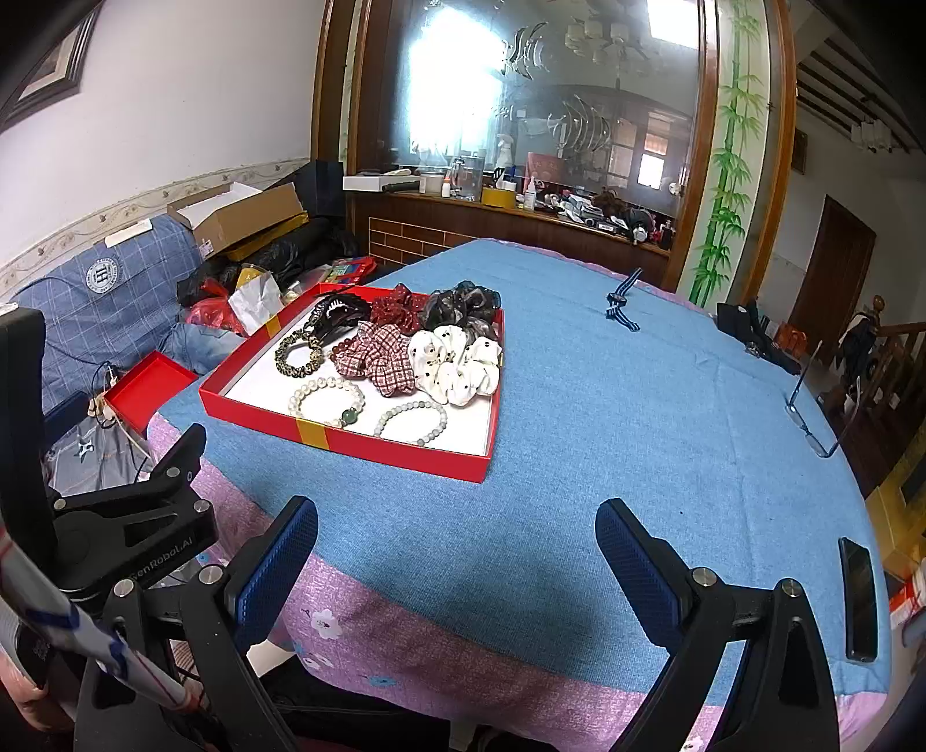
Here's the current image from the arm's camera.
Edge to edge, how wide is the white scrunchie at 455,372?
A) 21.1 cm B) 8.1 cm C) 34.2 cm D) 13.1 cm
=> B)
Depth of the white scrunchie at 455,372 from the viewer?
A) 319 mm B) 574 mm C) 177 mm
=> A)
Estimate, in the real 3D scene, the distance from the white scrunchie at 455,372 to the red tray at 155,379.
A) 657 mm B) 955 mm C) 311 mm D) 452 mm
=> B)
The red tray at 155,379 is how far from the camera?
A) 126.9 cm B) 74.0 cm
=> B)
